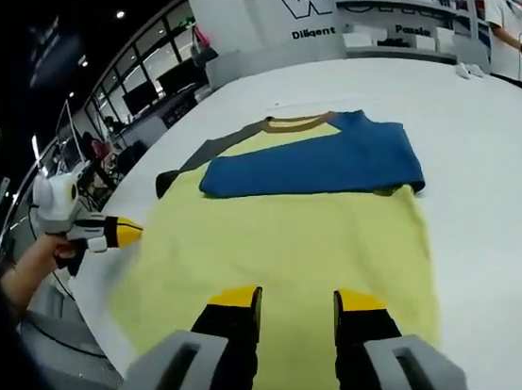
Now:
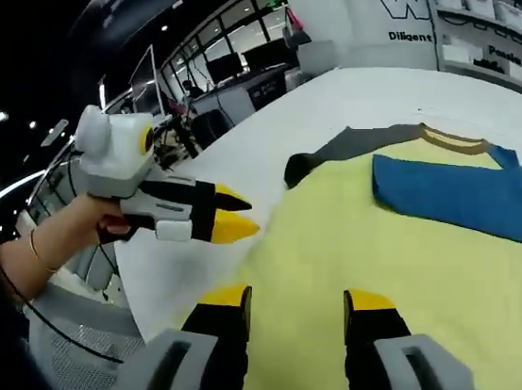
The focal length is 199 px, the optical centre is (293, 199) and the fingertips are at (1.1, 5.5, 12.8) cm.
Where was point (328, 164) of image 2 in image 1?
[183, 175]
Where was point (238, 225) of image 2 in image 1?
[130, 233]
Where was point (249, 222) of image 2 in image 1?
[136, 230]
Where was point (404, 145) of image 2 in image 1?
[245, 142]
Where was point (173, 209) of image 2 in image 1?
[94, 231]
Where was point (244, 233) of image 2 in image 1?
[134, 237]
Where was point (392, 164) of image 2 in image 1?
[225, 161]
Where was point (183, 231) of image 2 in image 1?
[102, 243]
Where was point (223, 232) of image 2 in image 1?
[123, 239]
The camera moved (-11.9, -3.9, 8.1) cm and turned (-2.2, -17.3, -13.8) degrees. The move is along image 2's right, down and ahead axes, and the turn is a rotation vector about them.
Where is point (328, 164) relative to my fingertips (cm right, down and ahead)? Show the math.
Match in image 1: (183, 175)
Lens distortion: too large to triangulate
Depth ≈ 25.4 cm
Right of the camera ≈ 4.7 cm
Down from the camera ≈ -4.5 cm
Offset = (right, down, depth) - fingertips = (4.7, -4.5, 25.4) - (1.1, 5.5, 12.8) = (3.6, -10.0, 12.6) cm
Would closing now pinch that exact spot? no
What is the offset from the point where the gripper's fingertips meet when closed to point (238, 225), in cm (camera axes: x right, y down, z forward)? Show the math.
Match in image 1: (130, 233)
Lens distortion: too large to triangulate
Depth ≈ 17.4 cm
Right of the camera ≈ -4.9 cm
Down from the camera ≈ 2.4 cm
Offset = (right, down, depth) - fingertips = (-4.9, 2.4, 17.4) - (1.1, 5.5, 12.8) = (-6.0, -3.1, 4.6) cm
Would closing now pinch that exact spot? no
